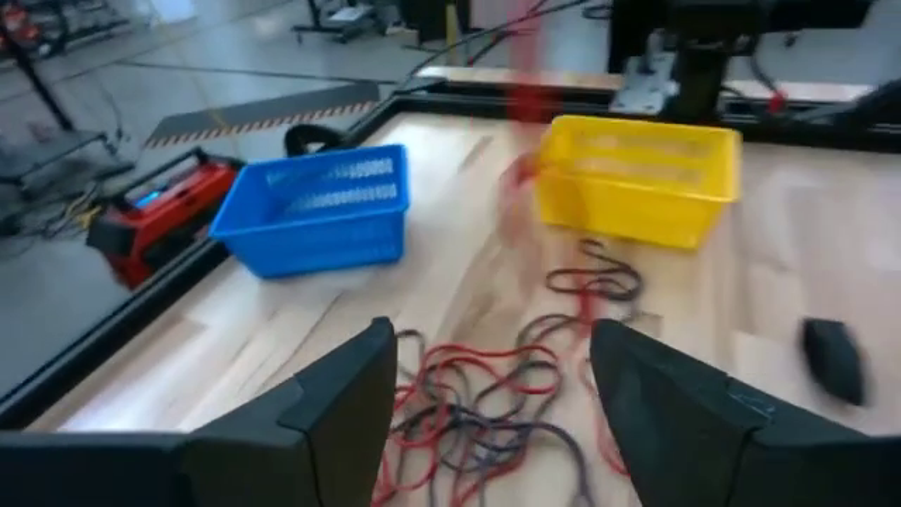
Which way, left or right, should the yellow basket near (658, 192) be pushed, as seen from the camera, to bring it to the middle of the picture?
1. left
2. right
1. left

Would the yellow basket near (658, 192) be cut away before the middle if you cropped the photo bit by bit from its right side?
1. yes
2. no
1. yes

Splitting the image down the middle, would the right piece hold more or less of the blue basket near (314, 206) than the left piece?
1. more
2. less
2. less

